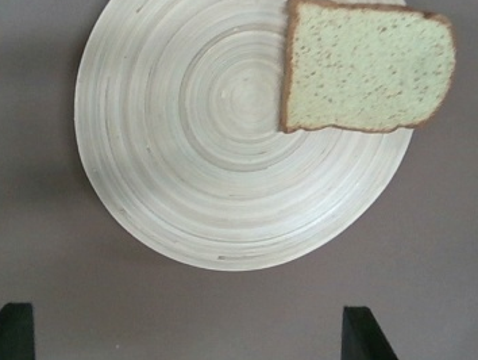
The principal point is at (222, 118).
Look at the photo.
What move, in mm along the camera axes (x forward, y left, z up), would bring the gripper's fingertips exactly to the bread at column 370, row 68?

(270, -133, 104)

